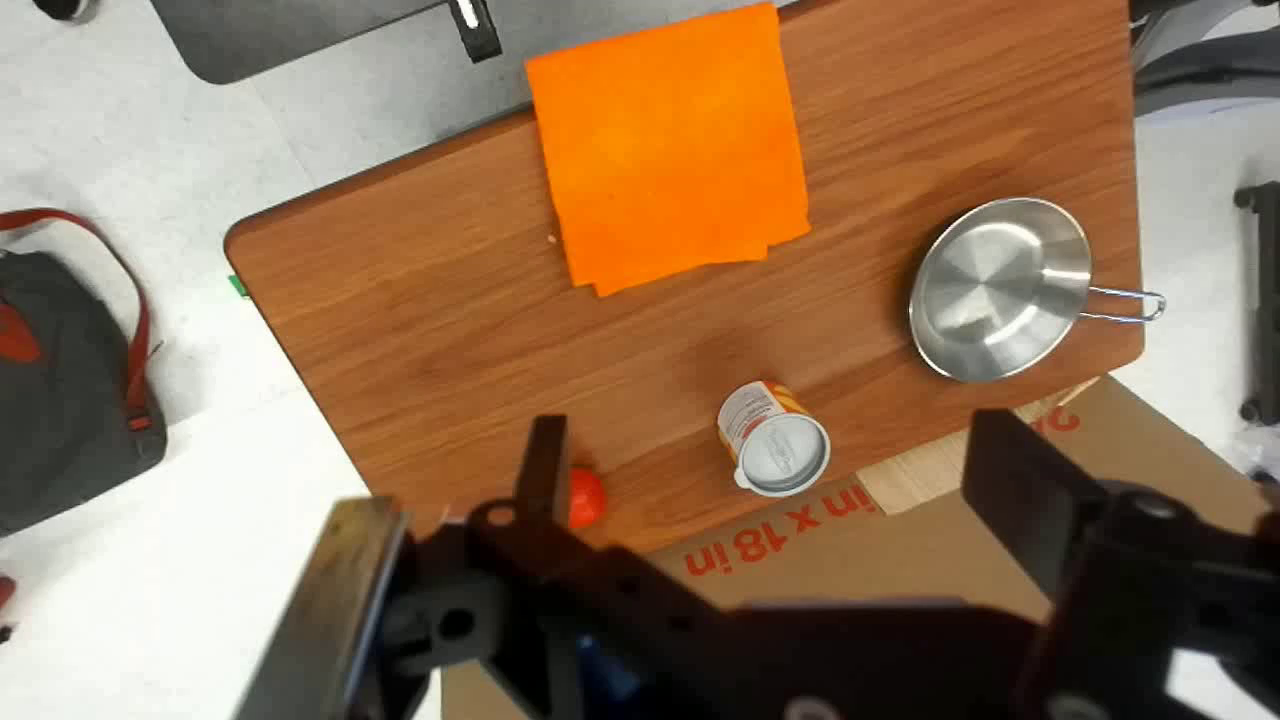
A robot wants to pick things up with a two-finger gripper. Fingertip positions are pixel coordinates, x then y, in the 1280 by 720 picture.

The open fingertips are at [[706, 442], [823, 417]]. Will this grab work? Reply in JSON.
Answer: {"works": true}

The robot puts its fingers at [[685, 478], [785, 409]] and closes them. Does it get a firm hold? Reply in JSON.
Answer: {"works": false, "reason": "finger_hits_object"}

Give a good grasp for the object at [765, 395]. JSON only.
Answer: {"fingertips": [[715, 467], [817, 399]]}

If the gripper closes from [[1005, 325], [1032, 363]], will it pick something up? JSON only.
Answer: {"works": true}

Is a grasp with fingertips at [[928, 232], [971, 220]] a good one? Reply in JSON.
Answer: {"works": false, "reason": "too_narrow"}

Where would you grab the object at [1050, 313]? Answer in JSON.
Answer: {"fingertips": [[1025, 232], [1053, 188]]}

